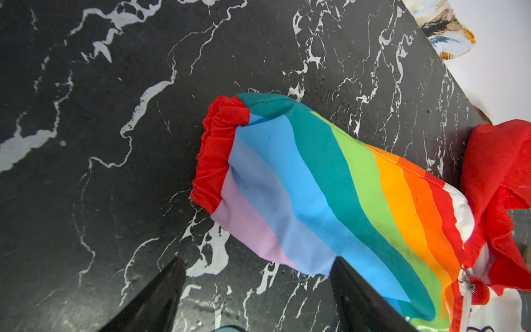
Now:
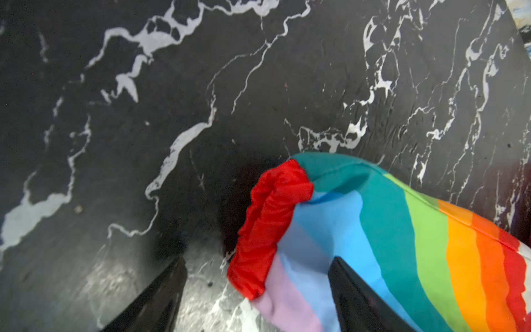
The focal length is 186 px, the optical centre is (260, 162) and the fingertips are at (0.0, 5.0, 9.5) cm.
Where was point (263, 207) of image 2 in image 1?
[211, 126]
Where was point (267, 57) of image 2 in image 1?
[216, 34]
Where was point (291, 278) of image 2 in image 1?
[244, 193]
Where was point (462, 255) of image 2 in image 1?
[395, 189]
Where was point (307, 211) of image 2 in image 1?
[247, 130]
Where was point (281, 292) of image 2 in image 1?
[234, 200]
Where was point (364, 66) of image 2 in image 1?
[296, 45]
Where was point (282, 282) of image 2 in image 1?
[235, 193]
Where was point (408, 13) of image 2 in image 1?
[327, 9]
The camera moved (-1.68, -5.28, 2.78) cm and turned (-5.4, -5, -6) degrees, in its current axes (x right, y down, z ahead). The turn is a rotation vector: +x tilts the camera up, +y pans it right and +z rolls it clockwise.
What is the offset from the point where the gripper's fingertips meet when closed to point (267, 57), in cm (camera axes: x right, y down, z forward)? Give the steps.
In image 1: (216, 34)
Lens distortion: small, but non-square pixels can throw off triangulation
Depth ≈ 11.7 cm
Right of the camera ≈ 0.4 cm
Down from the camera ≈ -6.2 cm
From the fingertips = (right, down, depth) - fingertips = (0.4, -6.2, 11.7) - (0.0, 5.0, 9.5) = (0.4, -11.2, 2.2) cm
Would the fingertips close on that exact spot? no
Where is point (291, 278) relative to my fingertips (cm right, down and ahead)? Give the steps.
In image 1: (244, 193)
Lens distortion: small
Without the rotation = (244, 193) rotated by (5.4, 5, 6) degrees = (258, 174)
Disparity in y = 174 - 278 = -104 px
Pixels from centre = 174 - 162 = 12 px
Depth = (focal length * move down - pixels from centre * move ahead) / disparity = (186 * (-5.28) - 12 * 2.78) / (-104) = (-982.08 - 33.36) / (-104) = -1015.44 / (-104) = 9.8 cm
Right of the camera ≈ 1.7 cm
Down from the camera ≈ 5.7 cm
From the fingertips = (right, down, depth) - fingertips = (1.7, 5.7, 9.8) - (0.0, 5.0, 9.5) = (1.7, 0.7, 0.3) cm
Would the fingertips close on that exact spot? yes
